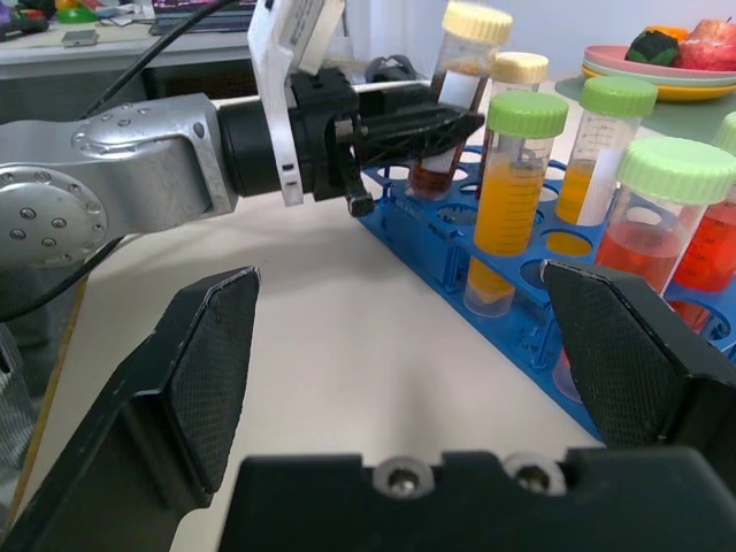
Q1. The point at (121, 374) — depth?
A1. Approx. 6.3 cm.

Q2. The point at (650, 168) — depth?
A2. Approx. 15.0 cm.

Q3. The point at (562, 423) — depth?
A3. Approx. 20.2 cm.

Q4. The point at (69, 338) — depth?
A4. Approx. 25.3 cm.

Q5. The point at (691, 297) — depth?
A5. Approx. 20.4 cm.

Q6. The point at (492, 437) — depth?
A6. Approx. 19.6 cm.

